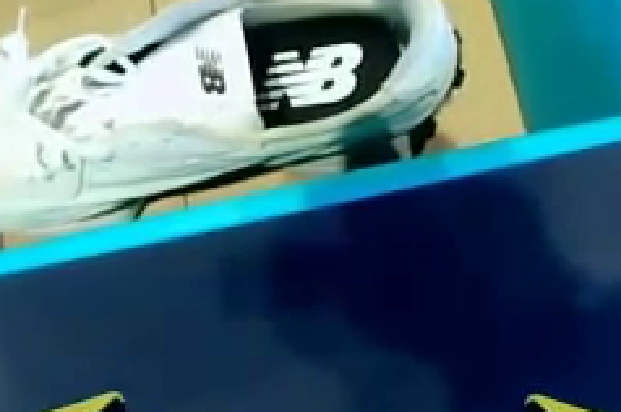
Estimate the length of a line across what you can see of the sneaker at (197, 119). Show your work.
True size ≈ 8.0 cm
Edges: (183, 4), (205, 185)
Apparent size = √((205 - 183)² + (185 - 4)²) = 182 px
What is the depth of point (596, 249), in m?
0.323
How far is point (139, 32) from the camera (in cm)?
22.2
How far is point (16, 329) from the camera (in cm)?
31.6
